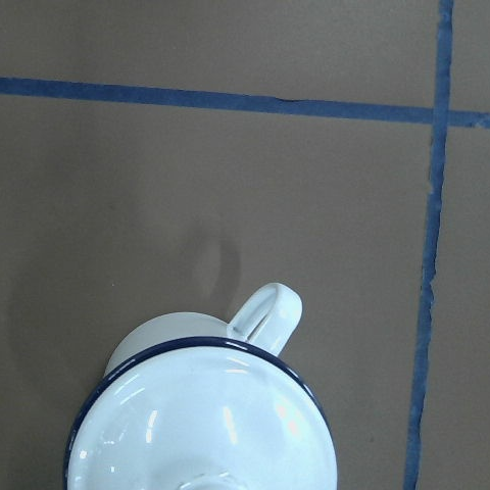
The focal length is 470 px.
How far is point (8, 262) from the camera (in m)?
0.28
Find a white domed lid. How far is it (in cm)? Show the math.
Location: (201, 412)
Edge pixels: (80, 413), (322, 413)
Apparent span = 322 - 80 = 242 px
Actual span ≈ 9.7 cm
Depth = focal length × actual span / apparent span = 470 × 9.7 / 242 = 18.8 cm
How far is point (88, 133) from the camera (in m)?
0.28
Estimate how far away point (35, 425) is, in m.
0.29
